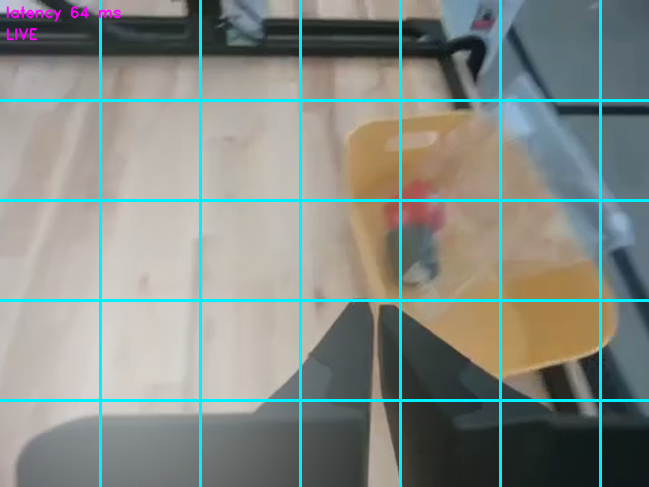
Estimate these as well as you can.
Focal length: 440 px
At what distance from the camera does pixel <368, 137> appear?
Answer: 45.3 cm.
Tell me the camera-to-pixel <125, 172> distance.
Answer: 54.7 cm.
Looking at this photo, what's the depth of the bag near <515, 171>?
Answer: 41.8 cm.
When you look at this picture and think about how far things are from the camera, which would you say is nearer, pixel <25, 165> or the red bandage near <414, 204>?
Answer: The red bandage near <414, 204>.
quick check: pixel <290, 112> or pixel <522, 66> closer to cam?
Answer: Pixel <290, 112>.
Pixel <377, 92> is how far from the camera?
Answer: 65.5 cm.
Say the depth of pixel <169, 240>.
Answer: 50.1 cm.
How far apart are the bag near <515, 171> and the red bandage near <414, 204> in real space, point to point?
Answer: 10.5 cm.
